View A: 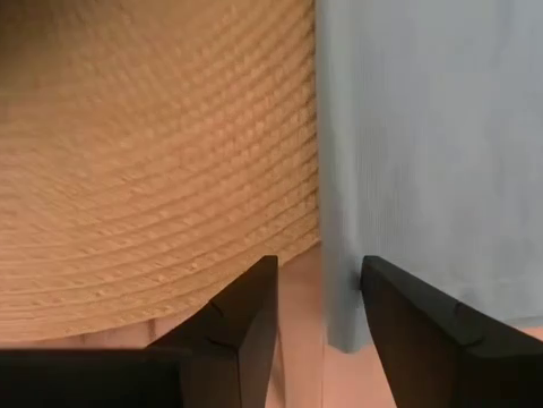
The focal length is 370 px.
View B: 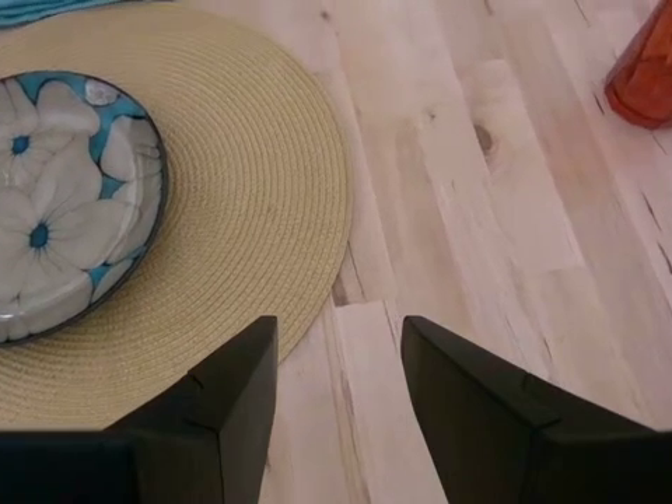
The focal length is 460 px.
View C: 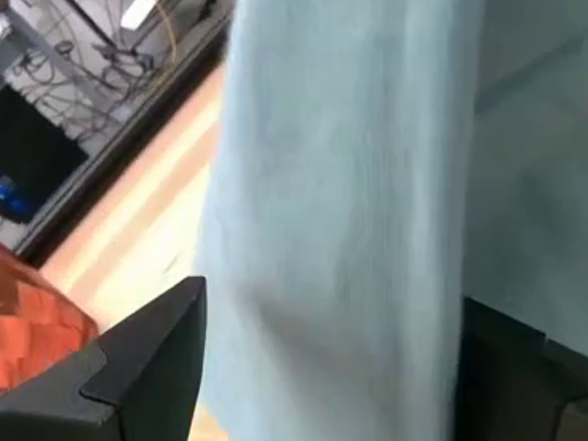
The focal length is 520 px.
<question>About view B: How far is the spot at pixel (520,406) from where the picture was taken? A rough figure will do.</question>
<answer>approximately 6 centimeters</answer>
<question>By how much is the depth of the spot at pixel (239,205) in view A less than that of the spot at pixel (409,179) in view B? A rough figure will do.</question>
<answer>21 centimeters</answer>
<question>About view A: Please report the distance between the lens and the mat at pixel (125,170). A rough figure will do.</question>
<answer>approximately 13 centimeters</answer>
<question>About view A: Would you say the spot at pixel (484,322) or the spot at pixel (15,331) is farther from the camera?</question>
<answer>the spot at pixel (15,331)</answer>
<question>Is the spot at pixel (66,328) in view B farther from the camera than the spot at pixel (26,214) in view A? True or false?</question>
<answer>true</answer>
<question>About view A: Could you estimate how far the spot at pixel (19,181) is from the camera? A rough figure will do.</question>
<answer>approximately 12 centimeters</answer>
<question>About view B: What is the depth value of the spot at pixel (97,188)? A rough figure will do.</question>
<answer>approximately 32 centimeters</answer>
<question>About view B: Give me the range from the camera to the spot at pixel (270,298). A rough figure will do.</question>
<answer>approximately 31 centimeters</answer>
